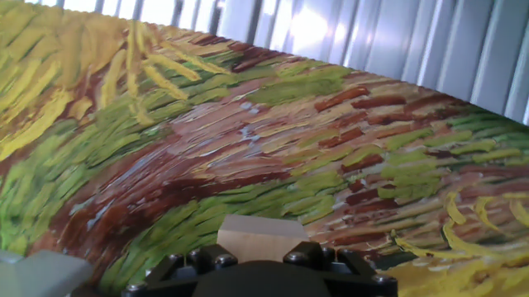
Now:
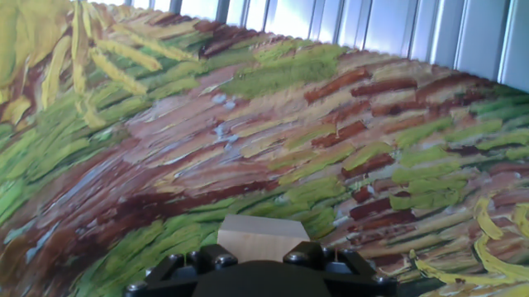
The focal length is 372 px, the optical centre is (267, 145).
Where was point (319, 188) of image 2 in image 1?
[323, 180]
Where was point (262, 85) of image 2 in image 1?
[280, 95]
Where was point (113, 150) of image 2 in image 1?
[159, 143]
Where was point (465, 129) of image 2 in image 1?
[442, 138]
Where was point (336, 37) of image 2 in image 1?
[343, 60]
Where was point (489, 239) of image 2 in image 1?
[455, 224]
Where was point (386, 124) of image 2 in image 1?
[379, 130]
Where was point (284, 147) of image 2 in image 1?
[296, 146]
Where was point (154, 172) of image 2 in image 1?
[192, 162]
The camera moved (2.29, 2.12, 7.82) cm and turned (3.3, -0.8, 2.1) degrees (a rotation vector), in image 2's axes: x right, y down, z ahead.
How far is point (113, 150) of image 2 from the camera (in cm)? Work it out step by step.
Match in image 1: (159, 143)
Lens distortion: small
Corrected for the turn = (159, 143) rotated by (-3.3, 0.8, -2.1) degrees = (165, 168)
Disparity in x = 165 - 113 = 52 px
Pixels from centre = 165 - 267 = -102 px
Depth = (focal length * move right - pixels from centre * move ahead) / disparity = (372 * 2.29 - (-102) * 7.82) / 52 = (851.88 - (-797.64)) / 52 = 1649.52 / 52 = 31.7 cm
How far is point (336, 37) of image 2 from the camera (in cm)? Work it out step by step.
Match in image 1: (343, 60)
Lens distortion: small
Corrected for the turn = (343, 60) rotated by (-3.3, 0.8, -2.1) degrees = (345, 79)
Disparity in y = 79 - 37 = 42 px
Pixels from centre = 79 - 145 = -66 px
Depth = (focal length * move down - pixels from centre * move ahead) / disparity = (372 * 2.12 - (-66) * 7.82) / 42 = (788.64 - (-516.12)) / 42 = 1304.76 / 42 = 31.1 cm
